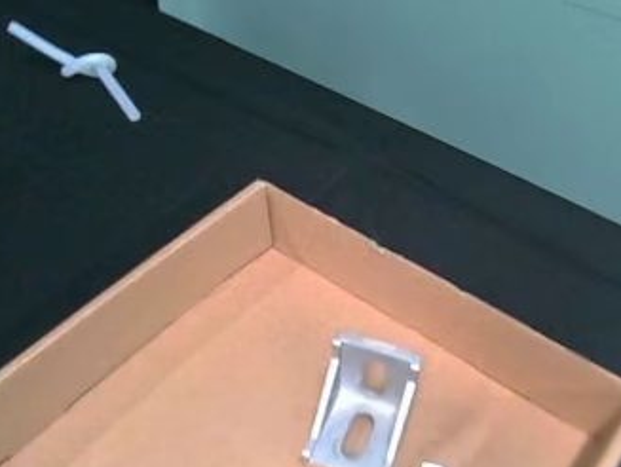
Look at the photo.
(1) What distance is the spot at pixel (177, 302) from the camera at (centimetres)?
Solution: 34.5 centimeters
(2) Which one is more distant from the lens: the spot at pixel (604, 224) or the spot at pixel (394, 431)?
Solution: the spot at pixel (604, 224)
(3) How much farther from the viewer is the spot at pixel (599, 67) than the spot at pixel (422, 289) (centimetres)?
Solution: 35.8 centimeters
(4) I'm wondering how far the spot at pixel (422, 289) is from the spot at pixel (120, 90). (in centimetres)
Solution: 24.5 centimeters
